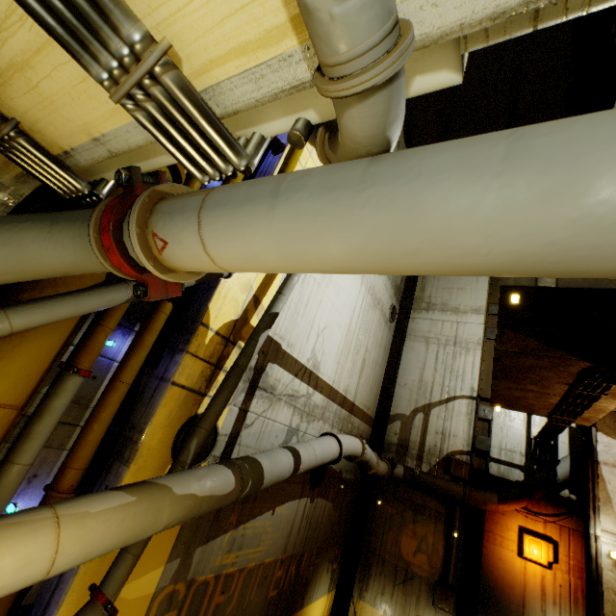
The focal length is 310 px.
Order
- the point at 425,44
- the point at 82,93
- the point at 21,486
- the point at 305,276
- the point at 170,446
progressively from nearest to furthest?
the point at 425,44, the point at 82,93, the point at 21,486, the point at 170,446, the point at 305,276

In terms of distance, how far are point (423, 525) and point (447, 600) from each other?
177 cm

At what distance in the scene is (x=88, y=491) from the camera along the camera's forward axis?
3.83 m

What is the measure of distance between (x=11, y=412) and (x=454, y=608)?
458 inches

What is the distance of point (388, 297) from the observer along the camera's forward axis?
40.7ft

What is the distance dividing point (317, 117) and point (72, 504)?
3311 mm

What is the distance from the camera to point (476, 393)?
36.3 feet

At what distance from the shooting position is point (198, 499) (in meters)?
3.32

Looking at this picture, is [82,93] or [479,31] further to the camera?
[82,93]

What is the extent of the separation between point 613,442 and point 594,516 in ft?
5.61

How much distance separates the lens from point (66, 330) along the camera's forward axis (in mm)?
3059

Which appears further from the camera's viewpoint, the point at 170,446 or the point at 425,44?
the point at 170,446

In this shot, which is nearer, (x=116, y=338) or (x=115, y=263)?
(x=115, y=263)

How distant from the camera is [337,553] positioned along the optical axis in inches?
388

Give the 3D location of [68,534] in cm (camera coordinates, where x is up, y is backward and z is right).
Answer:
(-171, -232, -180)

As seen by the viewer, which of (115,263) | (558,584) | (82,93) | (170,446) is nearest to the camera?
(82,93)

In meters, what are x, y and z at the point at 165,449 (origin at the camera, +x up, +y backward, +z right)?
(-1.99, -4.31, -2.00)

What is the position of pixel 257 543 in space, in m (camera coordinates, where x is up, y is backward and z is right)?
(-4.78, -6.26, -1.03)

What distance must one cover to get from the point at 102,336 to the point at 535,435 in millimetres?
11590

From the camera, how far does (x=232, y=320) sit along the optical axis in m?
5.22

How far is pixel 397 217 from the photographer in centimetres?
107

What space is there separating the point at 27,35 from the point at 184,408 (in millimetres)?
4162

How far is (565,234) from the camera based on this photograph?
863mm
